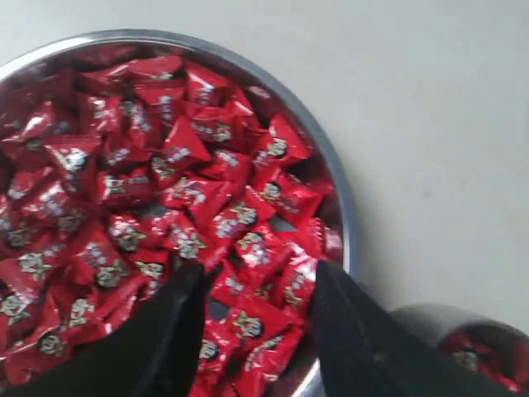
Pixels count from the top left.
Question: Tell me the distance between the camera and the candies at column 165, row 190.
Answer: 24.3 centimeters.

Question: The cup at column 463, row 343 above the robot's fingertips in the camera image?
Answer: No.

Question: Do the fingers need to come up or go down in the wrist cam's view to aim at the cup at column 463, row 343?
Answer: Down, in the image.

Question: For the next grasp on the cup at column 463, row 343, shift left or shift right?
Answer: Right!

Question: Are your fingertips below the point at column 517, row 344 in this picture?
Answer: No.

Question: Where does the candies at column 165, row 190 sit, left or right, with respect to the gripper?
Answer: Left, no doubt.

